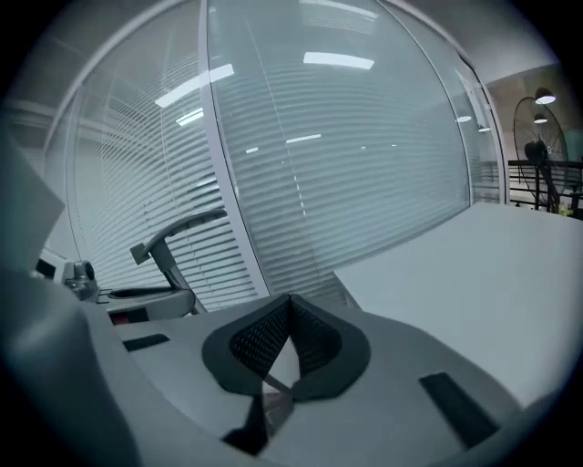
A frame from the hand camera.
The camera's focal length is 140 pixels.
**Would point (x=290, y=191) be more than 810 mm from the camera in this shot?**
No.

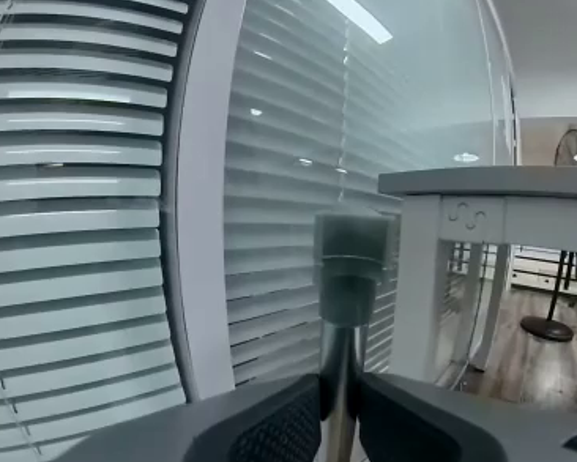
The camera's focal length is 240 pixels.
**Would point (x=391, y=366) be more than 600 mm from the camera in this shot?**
No.

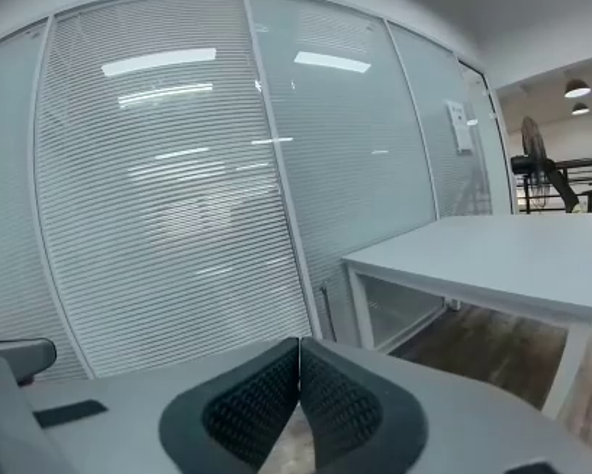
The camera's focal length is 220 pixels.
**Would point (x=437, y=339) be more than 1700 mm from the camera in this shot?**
No.

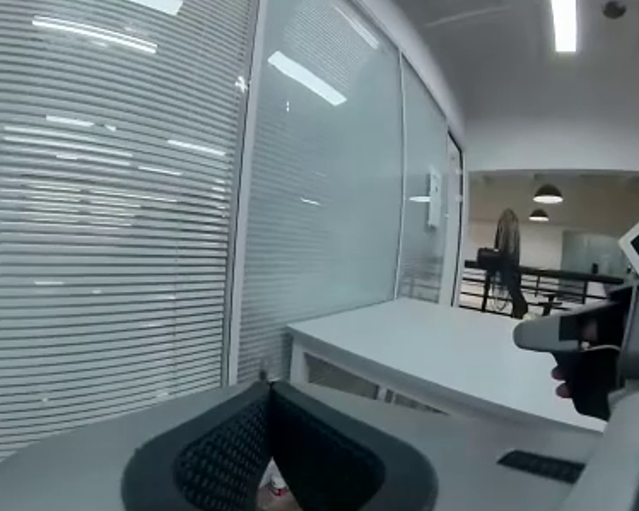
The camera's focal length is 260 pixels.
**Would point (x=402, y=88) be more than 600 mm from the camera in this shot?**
Yes.

